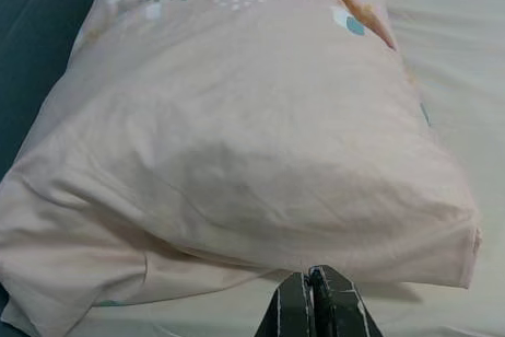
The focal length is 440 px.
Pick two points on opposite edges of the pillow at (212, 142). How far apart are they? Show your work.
Physical span ≈ 33.8 cm
Opposite edges: (8, 173), (422, 112)
Apparent span = √((422 - 8)² + (173 - 112)²) = 418 px
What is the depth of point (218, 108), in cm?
32.7
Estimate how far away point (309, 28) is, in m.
0.40
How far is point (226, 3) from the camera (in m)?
0.42
